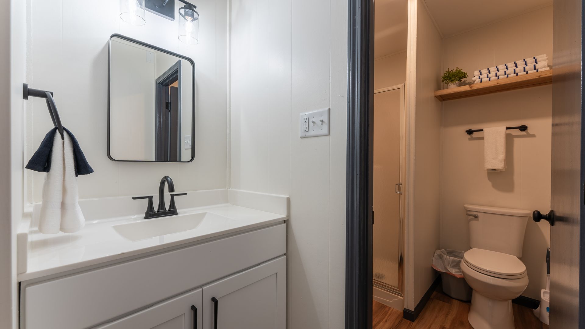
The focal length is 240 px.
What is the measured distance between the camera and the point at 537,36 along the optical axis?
2029mm

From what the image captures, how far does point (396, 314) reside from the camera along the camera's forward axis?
1882mm

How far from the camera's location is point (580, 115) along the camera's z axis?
0.51 metres

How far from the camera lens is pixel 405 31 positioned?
2195 millimetres

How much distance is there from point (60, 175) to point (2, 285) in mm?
398

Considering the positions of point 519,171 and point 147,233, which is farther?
point 519,171

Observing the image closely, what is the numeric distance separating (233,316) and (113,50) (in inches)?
53.6

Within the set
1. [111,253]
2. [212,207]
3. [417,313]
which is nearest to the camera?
[111,253]

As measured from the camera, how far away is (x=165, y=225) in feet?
3.96

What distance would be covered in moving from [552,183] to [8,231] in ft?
5.40

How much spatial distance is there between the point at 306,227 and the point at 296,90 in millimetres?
686

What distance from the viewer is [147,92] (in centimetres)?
128

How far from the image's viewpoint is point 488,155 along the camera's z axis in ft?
6.95

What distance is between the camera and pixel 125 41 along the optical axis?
1.21 metres

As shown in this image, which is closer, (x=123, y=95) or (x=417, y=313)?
(x=123, y=95)

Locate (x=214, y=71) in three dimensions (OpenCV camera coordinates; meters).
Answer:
(-0.51, -0.61, 1.57)

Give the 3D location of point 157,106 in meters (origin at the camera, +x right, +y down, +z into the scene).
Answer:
(-0.74, -0.32, 1.32)

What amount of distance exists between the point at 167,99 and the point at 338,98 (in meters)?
0.95

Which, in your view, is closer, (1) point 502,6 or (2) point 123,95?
(2) point 123,95

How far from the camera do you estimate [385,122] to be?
225 cm

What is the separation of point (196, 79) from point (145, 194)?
74 cm

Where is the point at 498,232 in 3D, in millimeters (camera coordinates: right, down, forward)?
(1739, 577, 2025)

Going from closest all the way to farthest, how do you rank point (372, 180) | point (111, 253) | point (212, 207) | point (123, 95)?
point (111, 253) → point (372, 180) → point (123, 95) → point (212, 207)
